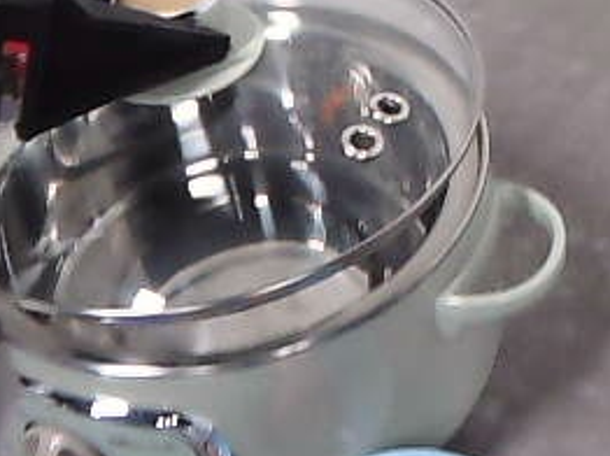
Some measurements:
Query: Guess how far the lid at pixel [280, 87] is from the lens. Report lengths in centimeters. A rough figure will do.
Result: 52
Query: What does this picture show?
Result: A black gripper is at the top of a clear glass lid on a pale green pot with a shiny metal rim, which sits on a grey surface.
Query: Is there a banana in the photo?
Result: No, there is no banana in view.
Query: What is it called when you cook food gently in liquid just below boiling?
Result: Simmering.
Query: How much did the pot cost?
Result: The photo can't tell me what the pot cost.
